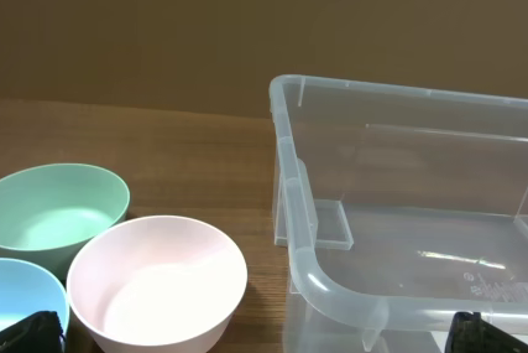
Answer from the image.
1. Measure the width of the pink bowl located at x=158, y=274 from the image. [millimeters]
around 116 mm
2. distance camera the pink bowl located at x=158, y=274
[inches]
around 12.7 in
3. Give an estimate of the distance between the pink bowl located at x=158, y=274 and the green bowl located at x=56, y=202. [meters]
around 0.134 m
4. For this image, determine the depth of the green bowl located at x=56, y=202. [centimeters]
around 37.5 cm
